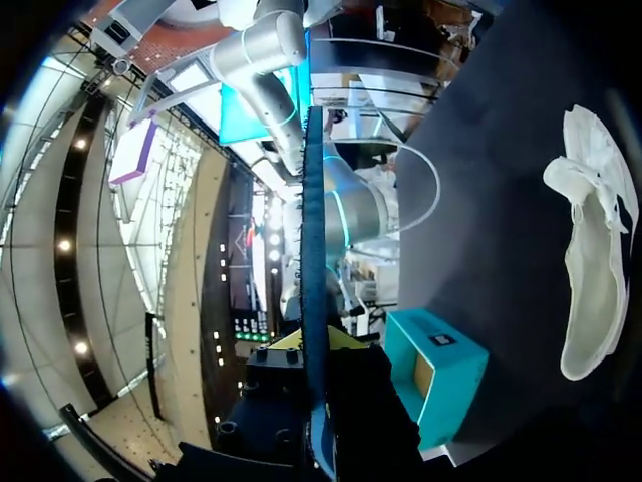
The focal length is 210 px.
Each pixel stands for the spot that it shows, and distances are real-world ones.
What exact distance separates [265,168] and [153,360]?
5.960 metres

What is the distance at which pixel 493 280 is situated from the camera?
1.036 feet

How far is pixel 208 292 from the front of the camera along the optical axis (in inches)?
212.86

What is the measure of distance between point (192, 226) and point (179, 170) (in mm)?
1548

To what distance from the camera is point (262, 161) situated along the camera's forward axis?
5357 millimetres

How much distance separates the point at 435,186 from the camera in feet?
1.839

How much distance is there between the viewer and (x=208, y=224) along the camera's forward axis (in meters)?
5.435

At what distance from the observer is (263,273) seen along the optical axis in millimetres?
6280

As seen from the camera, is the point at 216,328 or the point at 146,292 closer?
the point at 146,292

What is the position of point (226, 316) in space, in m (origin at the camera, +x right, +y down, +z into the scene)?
(-2.980, 2.274, 6.103)

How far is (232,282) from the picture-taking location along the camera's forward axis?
20.674 ft

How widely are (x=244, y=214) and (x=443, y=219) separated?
6.395 meters

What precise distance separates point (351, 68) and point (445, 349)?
2.099 meters

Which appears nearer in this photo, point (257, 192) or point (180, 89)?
point (180, 89)

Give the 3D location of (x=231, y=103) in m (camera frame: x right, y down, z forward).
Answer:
(-0.607, -0.982, 1.136)

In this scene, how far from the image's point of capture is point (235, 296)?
6.317 metres

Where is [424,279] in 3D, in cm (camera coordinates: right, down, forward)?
(36.4, 11.6, 66.1)

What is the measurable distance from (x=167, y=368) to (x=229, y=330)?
2639 mm

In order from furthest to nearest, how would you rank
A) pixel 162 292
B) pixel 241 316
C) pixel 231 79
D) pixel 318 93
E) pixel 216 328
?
pixel 241 316, pixel 216 328, pixel 162 292, pixel 318 93, pixel 231 79

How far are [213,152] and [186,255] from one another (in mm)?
3058

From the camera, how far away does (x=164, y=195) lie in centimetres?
401.3

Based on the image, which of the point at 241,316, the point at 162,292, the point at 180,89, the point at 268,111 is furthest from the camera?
the point at 241,316

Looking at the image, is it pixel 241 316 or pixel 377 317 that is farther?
pixel 241 316
